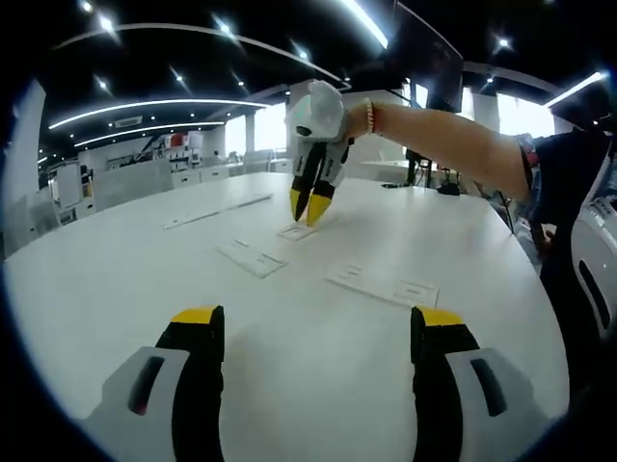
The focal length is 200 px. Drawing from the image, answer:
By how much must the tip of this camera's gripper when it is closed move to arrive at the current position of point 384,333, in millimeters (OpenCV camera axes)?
(56, 32, 11)

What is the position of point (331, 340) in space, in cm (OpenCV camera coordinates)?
(1.2, 8.4, 13.3)

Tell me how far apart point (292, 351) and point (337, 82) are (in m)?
5.155

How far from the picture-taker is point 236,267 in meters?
0.227

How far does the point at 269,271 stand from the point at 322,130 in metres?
0.184

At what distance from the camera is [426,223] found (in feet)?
1.234

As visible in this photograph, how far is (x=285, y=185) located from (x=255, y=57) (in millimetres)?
3751

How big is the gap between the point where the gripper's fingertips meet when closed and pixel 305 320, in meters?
0.039

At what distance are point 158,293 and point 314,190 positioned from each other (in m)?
0.255

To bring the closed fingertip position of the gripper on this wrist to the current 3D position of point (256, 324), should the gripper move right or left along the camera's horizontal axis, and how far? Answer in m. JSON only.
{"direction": "left", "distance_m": 0.044}

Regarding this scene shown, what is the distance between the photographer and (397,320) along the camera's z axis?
0.480ft

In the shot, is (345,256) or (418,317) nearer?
(418,317)

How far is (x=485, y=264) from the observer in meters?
0.211

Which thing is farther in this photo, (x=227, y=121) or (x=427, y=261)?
(x=227, y=121)

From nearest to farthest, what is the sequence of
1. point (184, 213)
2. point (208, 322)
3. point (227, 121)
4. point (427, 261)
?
1. point (208, 322)
2. point (427, 261)
3. point (184, 213)
4. point (227, 121)

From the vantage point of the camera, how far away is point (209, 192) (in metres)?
0.697

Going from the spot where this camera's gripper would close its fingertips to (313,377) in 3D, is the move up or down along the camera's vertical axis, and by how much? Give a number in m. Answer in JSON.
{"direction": "down", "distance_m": 0.044}

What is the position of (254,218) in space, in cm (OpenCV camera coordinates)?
(-12.6, -1.7, 41.0)

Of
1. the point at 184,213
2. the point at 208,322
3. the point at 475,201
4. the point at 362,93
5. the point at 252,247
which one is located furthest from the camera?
the point at 362,93

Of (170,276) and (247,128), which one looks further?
(247,128)

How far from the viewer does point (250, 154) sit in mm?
2699

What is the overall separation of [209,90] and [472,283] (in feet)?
18.546

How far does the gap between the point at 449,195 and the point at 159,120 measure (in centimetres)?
733.6

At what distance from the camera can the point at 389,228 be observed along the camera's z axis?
1.161ft

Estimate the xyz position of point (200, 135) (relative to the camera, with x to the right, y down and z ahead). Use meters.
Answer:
(-3.838, -3.054, 5.560)

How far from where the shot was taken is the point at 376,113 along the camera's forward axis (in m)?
0.284

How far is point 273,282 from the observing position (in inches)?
7.96
